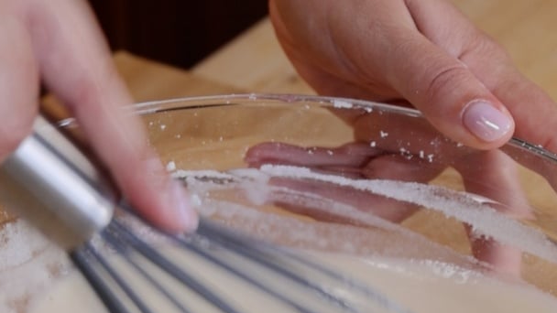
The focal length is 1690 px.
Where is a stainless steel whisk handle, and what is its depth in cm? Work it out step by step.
Position in the image: (55, 186)
Opposite edges: (14, 151), (104, 227)
Apparent size = √((104 − 14)² + (227 − 151)²) = 118 px
Actual size ≈ 3.2 cm
Depth = focal length × actual size ÷ apparent size = 1690 × 3.2 ÷ 118 = 45.8 cm
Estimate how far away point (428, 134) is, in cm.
58.1
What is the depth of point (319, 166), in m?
0.608
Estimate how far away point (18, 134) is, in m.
0.437
